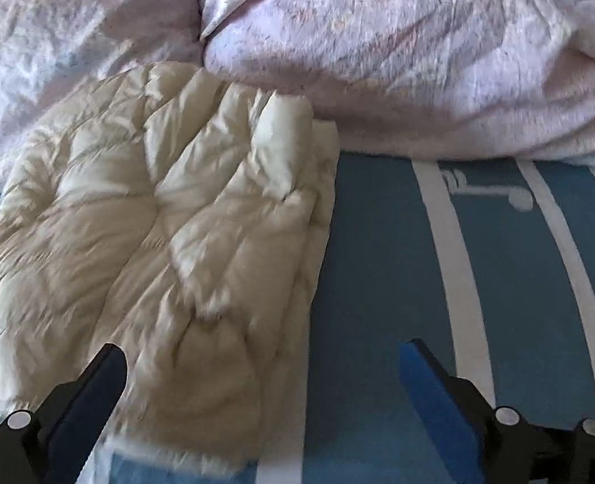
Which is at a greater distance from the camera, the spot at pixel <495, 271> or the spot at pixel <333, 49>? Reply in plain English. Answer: The spot at pixel <333, 49>.
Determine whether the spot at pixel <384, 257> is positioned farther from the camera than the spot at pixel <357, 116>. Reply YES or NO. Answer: NO.
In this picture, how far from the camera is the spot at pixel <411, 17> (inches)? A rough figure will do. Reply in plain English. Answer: Maybe 11 inches.
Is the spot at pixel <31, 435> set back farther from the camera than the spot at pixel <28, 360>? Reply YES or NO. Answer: NO.
